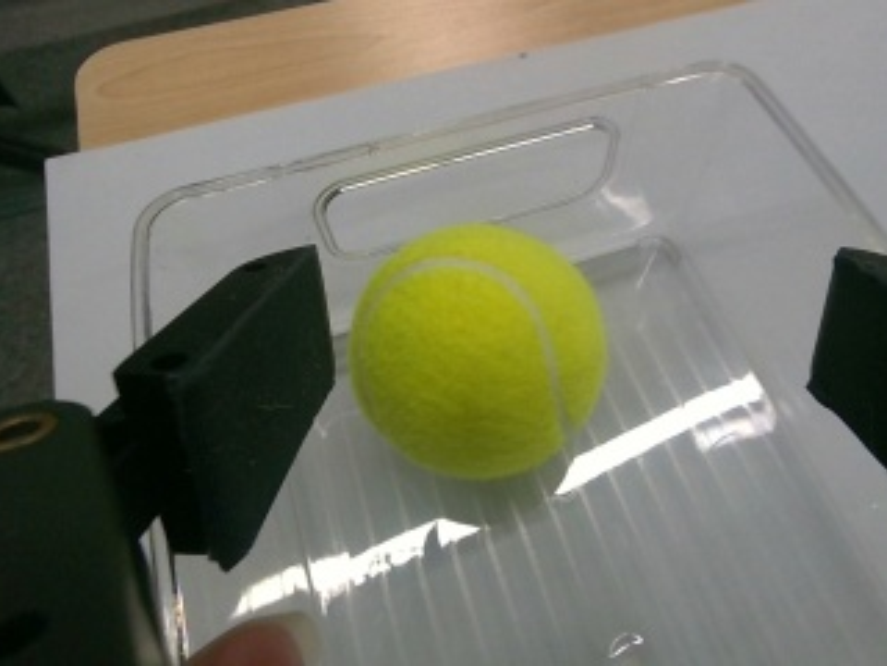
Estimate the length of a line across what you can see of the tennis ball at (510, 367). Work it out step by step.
True size ≈ 6.5 cm
Endpoints: (365, 294), (590, 407)
Size in the image = √((590 − 365)² + (407 − 294)²) = 252 px
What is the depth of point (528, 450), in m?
0.155
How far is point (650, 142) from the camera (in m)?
0.196
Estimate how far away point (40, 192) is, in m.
1.067
